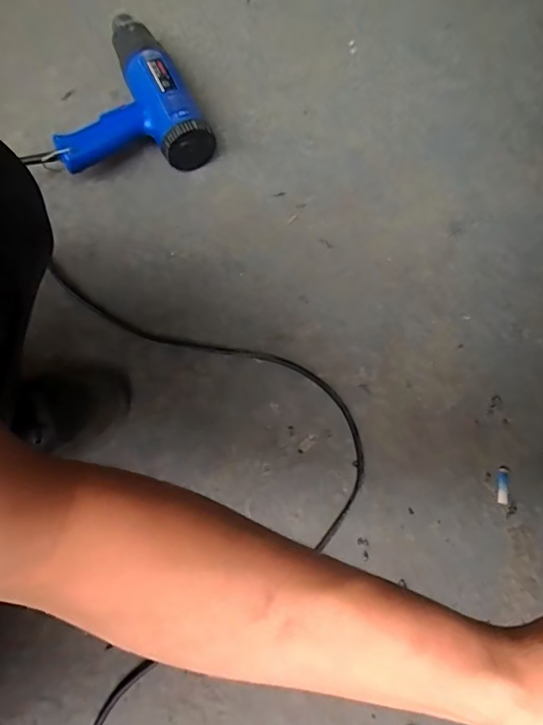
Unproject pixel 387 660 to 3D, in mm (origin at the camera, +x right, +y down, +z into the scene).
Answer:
(50, 126, 213)

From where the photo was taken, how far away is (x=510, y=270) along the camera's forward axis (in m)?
0.62

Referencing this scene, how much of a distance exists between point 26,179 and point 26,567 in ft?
0.63

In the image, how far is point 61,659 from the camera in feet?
1.64

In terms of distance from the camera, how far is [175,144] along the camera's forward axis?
0.60 meters

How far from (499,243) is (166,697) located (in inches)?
25.01

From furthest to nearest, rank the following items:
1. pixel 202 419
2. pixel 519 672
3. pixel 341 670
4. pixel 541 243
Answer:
pixel 541 243 > pixel 202 419 > pixel 341 670 > pixel 519 672

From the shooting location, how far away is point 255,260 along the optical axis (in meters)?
0.62

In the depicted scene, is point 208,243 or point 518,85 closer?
point 208,243

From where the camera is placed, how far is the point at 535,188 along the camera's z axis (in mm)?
646

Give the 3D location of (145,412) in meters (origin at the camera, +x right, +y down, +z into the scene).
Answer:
(-0.144, 0.056, 0.567)

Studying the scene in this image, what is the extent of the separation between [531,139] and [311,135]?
0.31 metres

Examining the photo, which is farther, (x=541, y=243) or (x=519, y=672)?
(x=541, y=243)

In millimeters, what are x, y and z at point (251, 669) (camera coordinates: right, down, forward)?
(-10, 147, 241)

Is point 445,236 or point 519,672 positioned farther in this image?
point 445,236

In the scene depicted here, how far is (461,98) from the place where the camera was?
69.3 cm

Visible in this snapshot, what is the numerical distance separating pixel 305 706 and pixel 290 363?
1.136ft

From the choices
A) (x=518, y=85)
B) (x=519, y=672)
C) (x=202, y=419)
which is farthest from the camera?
(x=518, y=85)

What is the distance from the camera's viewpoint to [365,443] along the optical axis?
1.834 ft

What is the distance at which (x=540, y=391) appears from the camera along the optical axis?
575 millimetres

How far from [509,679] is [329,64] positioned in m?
0.75

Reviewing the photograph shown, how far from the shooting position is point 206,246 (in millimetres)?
625

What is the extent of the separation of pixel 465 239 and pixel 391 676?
54.9 centimetres
